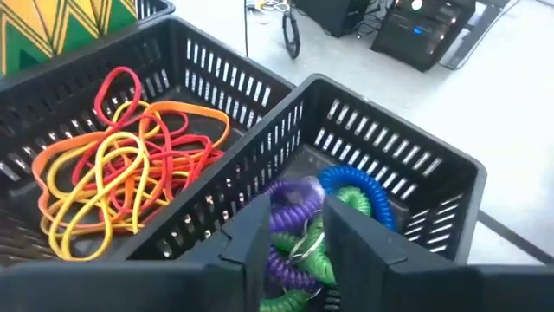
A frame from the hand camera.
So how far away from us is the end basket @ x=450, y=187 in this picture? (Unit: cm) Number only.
16.0
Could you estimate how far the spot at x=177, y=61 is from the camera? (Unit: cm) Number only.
20.8
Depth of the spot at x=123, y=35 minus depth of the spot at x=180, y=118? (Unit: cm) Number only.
-3.4
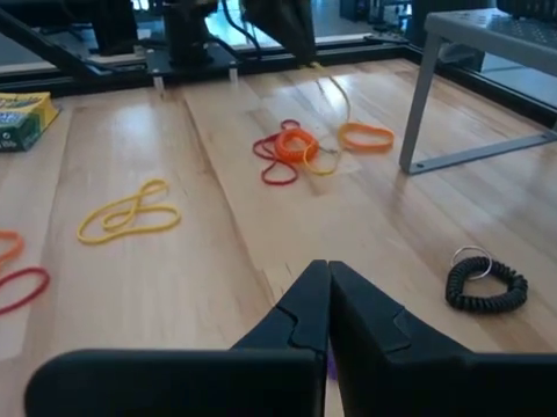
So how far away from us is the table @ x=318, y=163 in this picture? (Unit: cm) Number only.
36.8
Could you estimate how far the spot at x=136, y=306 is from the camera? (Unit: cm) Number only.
23.5
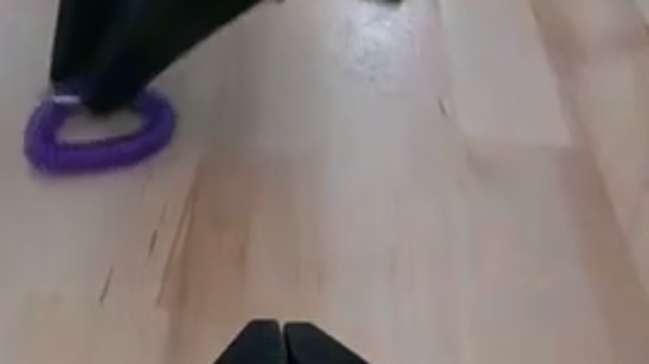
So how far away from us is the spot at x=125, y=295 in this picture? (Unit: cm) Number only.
22.2
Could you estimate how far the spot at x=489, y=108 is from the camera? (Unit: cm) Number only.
31.2
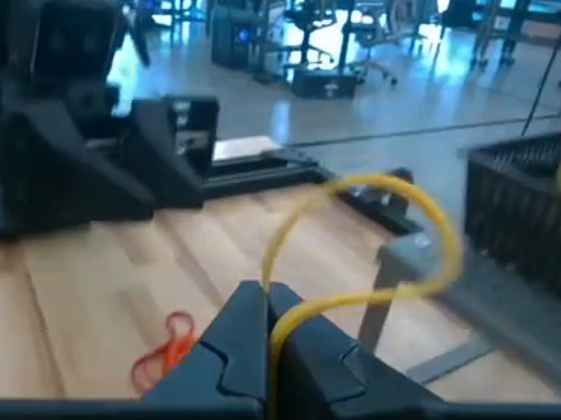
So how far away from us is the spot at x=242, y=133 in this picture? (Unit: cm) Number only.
338.8
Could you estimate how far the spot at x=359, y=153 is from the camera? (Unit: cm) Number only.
331.0
